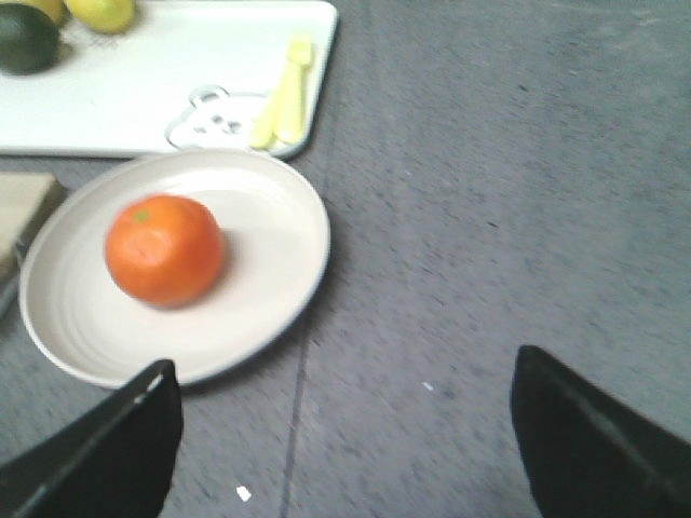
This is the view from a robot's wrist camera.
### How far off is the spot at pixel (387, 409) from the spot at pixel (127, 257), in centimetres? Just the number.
17.3

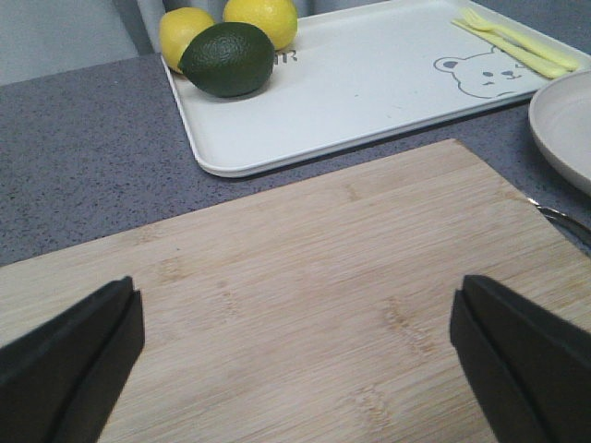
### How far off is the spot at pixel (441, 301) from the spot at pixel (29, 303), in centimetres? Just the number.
21.8

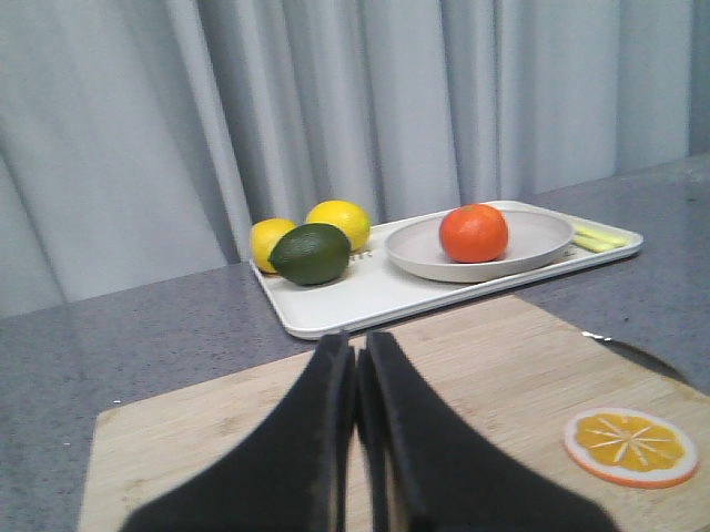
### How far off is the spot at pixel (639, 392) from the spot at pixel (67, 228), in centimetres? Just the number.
57.8

